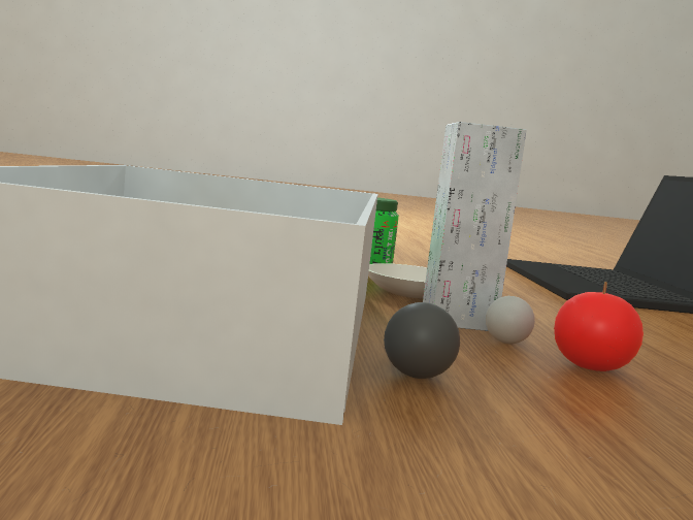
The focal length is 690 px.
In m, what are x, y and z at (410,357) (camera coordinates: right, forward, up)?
(0.046, 0.496, -0.070)

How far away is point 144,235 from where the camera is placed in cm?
40.4

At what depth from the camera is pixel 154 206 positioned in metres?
0.401

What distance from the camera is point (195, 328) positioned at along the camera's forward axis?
1.345 ft

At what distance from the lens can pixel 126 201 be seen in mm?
402

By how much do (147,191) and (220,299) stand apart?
43.7cm

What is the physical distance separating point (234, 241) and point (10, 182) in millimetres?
266

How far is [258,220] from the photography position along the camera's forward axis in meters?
0.398

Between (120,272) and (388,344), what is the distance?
7.90 inches

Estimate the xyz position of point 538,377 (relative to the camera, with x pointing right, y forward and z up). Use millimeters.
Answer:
(155, 561, -94)

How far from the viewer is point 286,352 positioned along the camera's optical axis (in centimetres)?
40.8

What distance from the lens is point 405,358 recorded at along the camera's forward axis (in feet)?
1.634

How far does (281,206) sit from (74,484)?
514 millimetres

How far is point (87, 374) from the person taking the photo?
418mm

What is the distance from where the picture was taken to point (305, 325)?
40.5 cm

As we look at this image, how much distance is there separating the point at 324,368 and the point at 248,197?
1.383 feet

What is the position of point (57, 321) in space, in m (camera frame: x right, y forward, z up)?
(-0.175, 0.415, -0.037)

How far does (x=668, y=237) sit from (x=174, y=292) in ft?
3.106
